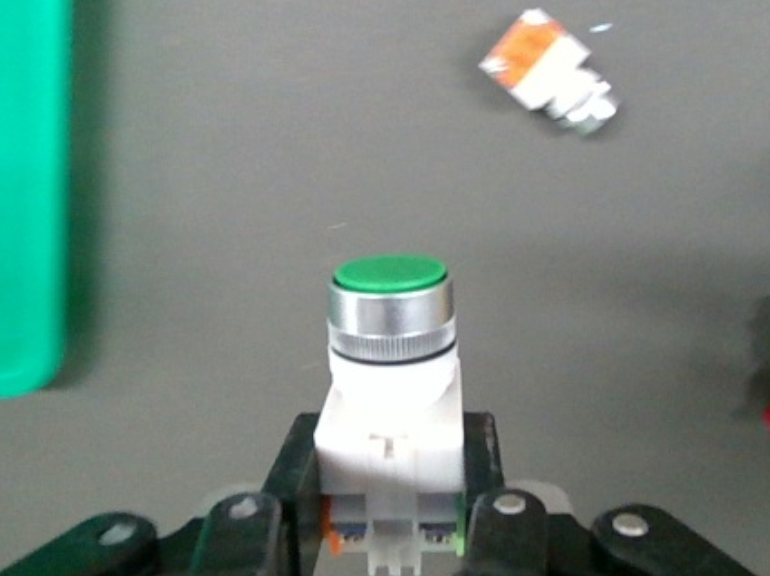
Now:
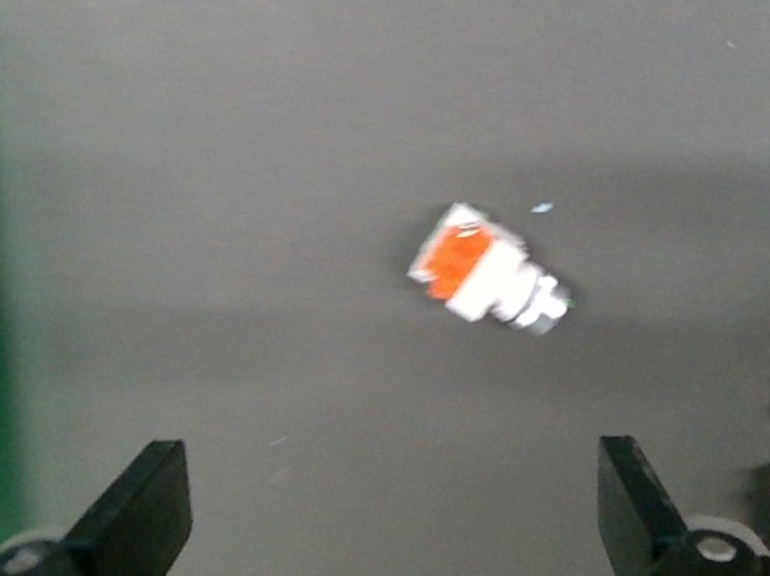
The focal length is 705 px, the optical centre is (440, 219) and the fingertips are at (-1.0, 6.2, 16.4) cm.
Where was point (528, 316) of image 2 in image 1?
[578, 114]
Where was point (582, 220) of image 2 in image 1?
[635, 41]
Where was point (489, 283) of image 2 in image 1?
[549, 75]
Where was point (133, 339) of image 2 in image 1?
[225, 106]
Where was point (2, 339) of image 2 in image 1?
[108, 99]
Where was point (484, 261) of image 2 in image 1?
[549, 53]
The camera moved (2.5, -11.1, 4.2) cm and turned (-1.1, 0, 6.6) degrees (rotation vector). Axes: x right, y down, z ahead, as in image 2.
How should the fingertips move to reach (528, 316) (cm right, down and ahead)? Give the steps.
In image 1: (578, 114)
Lens distortion: small
Corrected for the turn = (578, 114) rotated by (1.1, 0, -6.6) degrees = (565, 85)
Shift in y = 85 - 316 = -231 px
Pixels from centre = 85 - 219 = -134 px
Depth = (focal length * move down - pixels from centre * move ahead) / shift = (705 * (-11.1) - (-134) * 4.2) / (-231) = (-7825.5 - (-562.8)) / (-231) = -7262.7 / (-231) = 31.4 cm
Right of the camera = (x - centre x) * depth / focal length = (528 - 440) * 31.4 / 705 = 3.9 cm
Down from the camera = (y - centre y) * depth / focal length = (316 - 219) * 31.4 / 705 = 4.3 cm
Offset = (right, down, depth) - fingertips = (3.9, 4.3, 31.4) - (-1.0, 6.2, 16.4) = (4.9, -1.9, 15.0) cm
Between the fingers? no
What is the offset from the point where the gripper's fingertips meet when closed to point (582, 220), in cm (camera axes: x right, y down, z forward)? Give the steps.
In image 1: (635, 41)
Lens distortion: small
Corrected for the turn = (635, 41) rotated by (1.1, 0, -6.6) degrees = (613, 5)
Shift in y = 5 - 220 = -215 px
Pixels from centre = 5 - 219 = -214 px
Depth = (focal length * move down - pixels from centre * move ahead) / shift = (705 * (-11.1) - (-214) * 4.2) / (-215) = (-7825.5 - (-898.8)) / (-215) = -6926.7 / (-215) = 32.2 cm
Right of the camera = (x - centre x) * depth / focal length = (582 - 440) * 32.2 / 705 = 6.5 cm
Down from the camera = (y - centre y) * depth / focal length = (220 - 219) * 32.2 / 705 = 0.0 cm
Offset = (right, down, depth) - fingertips = (6.5, 0.0, 32.2) - (-1.0, 6.2, 16.4) = (7.5, -6.2, 15.8) cm
Between the fingers? no
